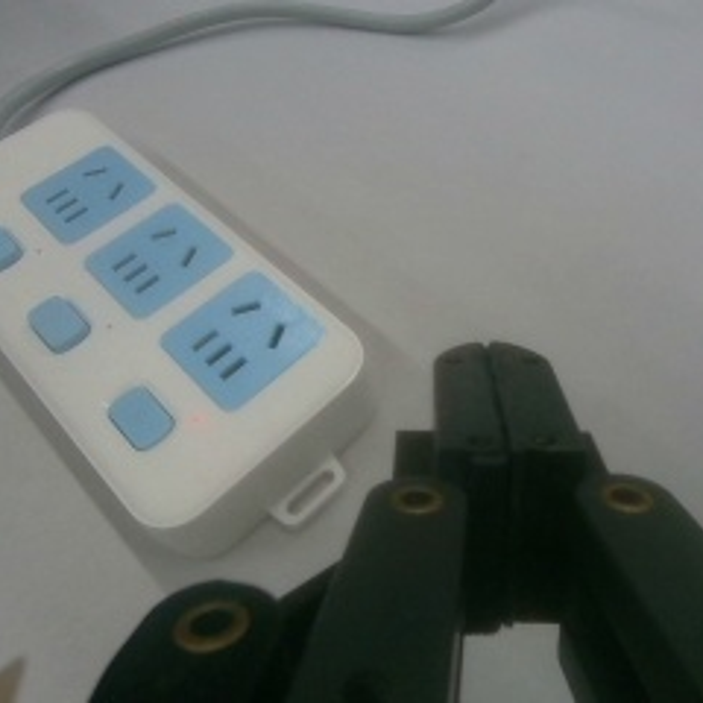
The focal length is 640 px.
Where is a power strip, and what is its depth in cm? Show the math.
Position in the image: (183, 358)
Edges: (44, 405), (247, 246)
Span in the image = sqrt((247 - 44)^2 + (405 - 246)^2) = 258 px
Real span ≈ 6.8 cm
Depth = focal length * real span / span in the image = 640 * 6.8 / 258 = 16.9 cm
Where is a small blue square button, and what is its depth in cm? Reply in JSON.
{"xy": [139, 417], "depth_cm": 16.0}
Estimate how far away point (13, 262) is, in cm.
18.8
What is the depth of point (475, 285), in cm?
21.4
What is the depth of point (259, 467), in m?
0.154
